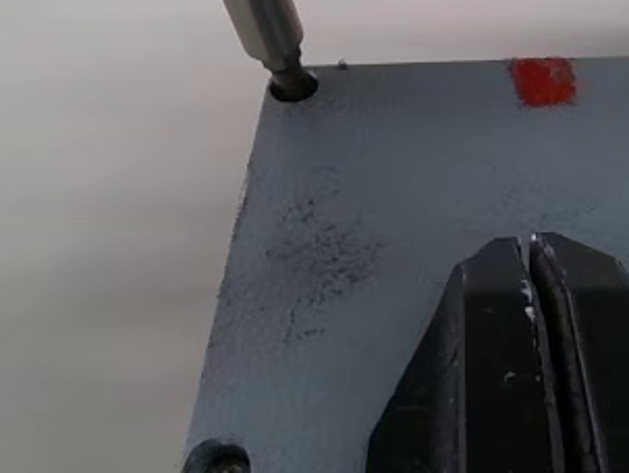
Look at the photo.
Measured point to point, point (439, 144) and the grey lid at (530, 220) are 1.9 centimetres apart.
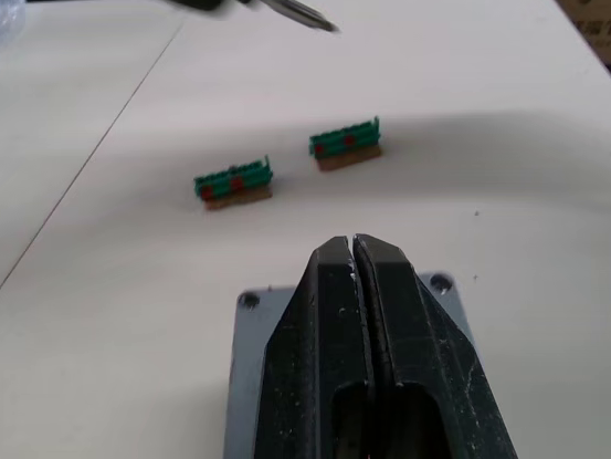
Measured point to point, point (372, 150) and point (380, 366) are 24.0 centimetres apart.
